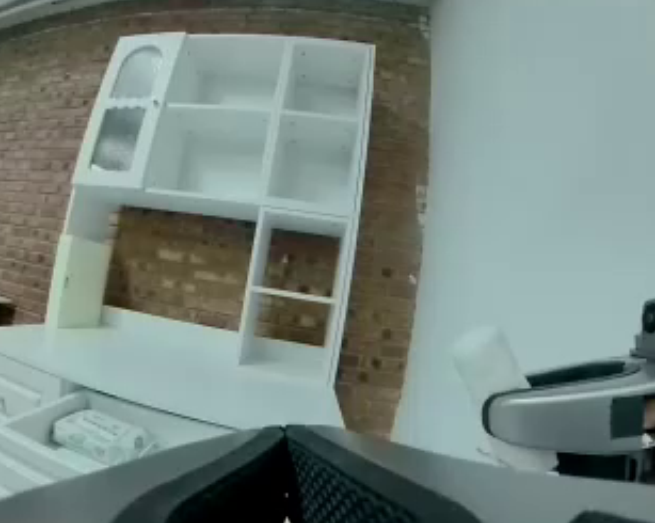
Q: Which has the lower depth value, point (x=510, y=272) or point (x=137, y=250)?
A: Pretty sure it's point (x=510, y=272).
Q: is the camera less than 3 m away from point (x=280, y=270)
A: Yes
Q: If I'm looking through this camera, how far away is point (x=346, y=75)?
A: 1.20 m from the camera.
